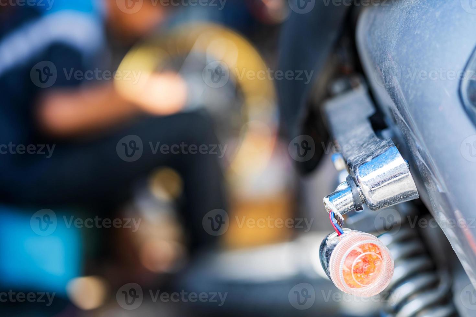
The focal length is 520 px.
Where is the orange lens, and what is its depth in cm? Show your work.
Location: (360, 264)
Edges: (339, 237), (381, 290)
Apparent size = sqrt((381 - 339)**2 + (290 - 237)**2) = 68 px
True size ~ 4.7 cm
Depth = focal length * true size / apparent size = 520 * 4.7 / 68 = 35.9 cm
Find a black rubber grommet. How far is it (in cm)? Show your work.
Location: (355, 193)
Edges: (349, 175), (360, 210)
Apparent size = sqrt((360 - 349)**2 + (210 - 175)**2) = 37 px
True size ~ 2.7 cm
Depth = focal length * true size / apparent size = 520 * 2.7 / 37 = 37.9 cm
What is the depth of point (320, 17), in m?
0.456
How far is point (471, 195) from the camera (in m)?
0.339
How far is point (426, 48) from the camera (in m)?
0.371
